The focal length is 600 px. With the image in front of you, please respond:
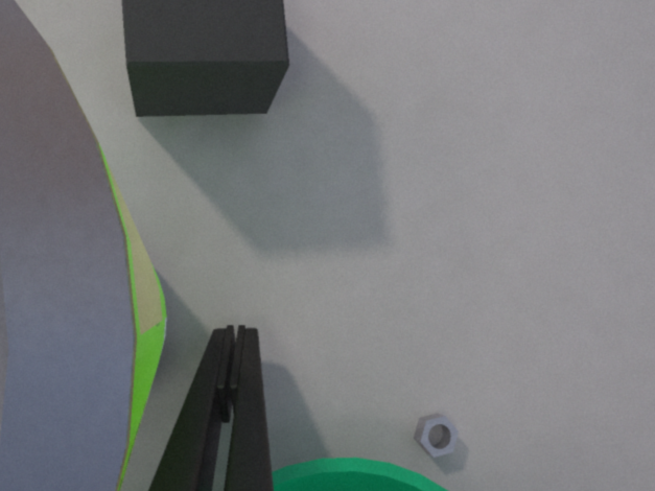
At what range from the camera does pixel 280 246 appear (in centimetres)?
16.0

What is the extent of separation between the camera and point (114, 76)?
0.154 m

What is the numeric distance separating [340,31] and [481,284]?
0.082 metres

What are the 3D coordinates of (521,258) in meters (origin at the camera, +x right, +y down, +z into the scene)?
(0.056, 0.004, 0.178)

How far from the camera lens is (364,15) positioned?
6.84 inches

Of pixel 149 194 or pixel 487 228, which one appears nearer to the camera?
pixel 149 194

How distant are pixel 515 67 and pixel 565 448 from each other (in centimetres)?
11.3

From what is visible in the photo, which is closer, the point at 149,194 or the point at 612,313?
the point at 149,194

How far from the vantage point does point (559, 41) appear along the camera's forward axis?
189 millimetres

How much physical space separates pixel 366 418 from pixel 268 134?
0.264ft

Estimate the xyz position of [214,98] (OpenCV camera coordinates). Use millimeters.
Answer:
(-28, -36, 147)

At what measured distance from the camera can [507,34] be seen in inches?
7.27

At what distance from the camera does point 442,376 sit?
168 mm

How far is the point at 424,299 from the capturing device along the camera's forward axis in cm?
16.9

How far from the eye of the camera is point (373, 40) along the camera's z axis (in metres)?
0.174
